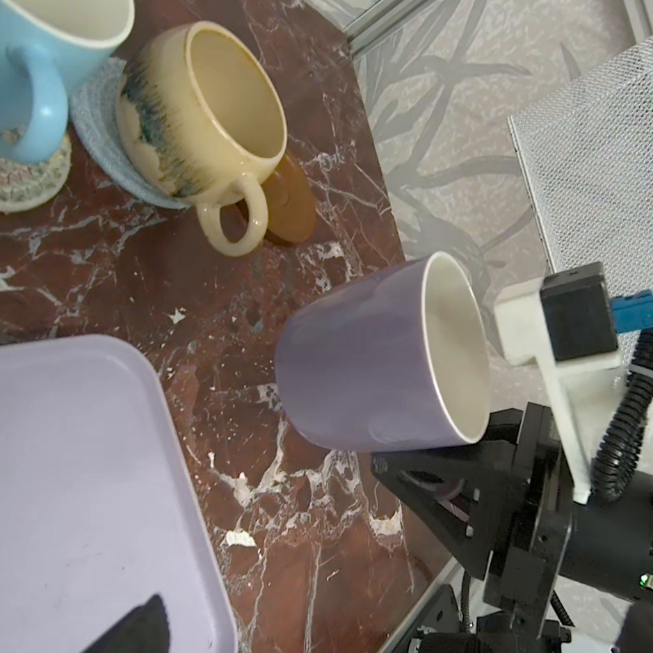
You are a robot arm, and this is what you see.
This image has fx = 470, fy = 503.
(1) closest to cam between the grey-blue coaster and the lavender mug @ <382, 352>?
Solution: The lavender mug.
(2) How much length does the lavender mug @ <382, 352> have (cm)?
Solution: 11 cm.
